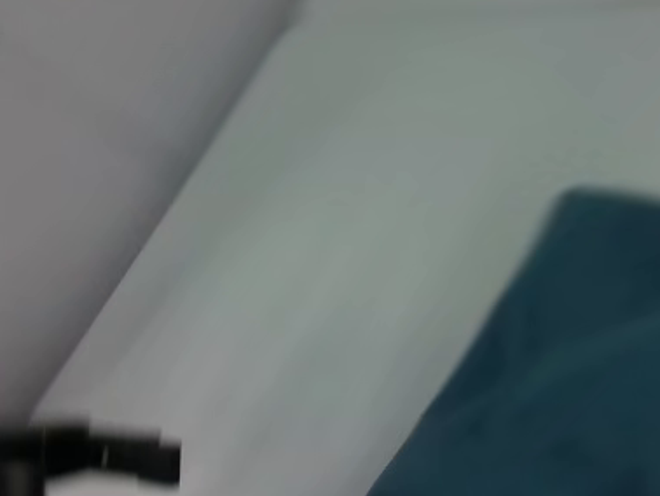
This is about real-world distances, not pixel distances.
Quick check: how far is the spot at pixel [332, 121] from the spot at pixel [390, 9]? roughly 10.0 centimeters
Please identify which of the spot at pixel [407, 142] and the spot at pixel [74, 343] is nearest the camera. The spot at pixel [407, 142], by the look of it.
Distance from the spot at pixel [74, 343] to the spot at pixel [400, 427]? About 47.0 centimeters apart.
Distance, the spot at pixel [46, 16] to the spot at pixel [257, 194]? They're about 23.9 centimeters apart.
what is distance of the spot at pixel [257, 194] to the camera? It's about 81.1 centimeters away.
